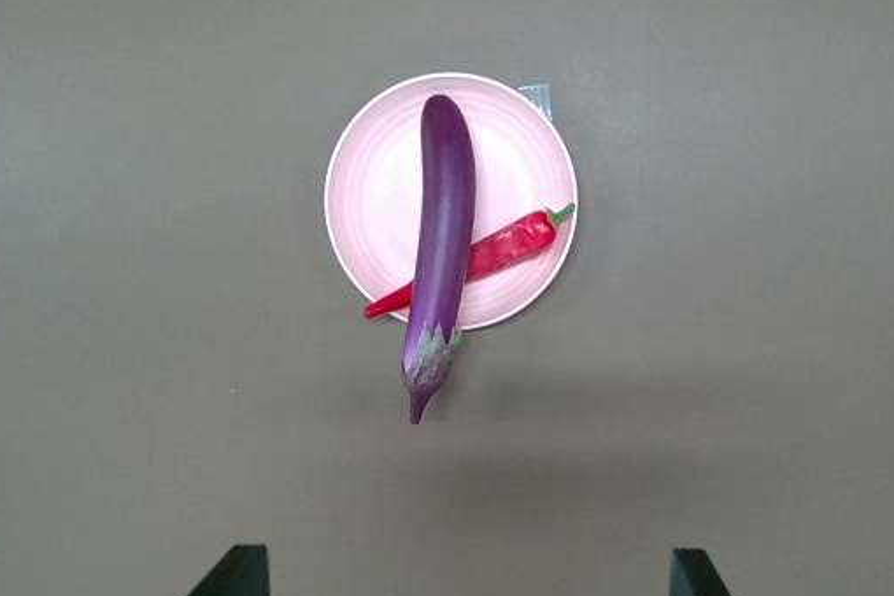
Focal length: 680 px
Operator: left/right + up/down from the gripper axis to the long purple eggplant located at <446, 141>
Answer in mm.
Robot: left 41 mm / up 153 mm
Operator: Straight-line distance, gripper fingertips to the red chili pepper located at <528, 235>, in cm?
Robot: about 36.5 cm
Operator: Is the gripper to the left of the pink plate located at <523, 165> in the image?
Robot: yes
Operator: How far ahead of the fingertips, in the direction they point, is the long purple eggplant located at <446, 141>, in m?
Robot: about 0.350 m
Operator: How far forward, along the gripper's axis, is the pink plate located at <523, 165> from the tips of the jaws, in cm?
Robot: about 38.3 cm
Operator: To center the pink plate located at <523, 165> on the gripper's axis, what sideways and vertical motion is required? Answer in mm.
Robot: right 16 mm / up 139 mm
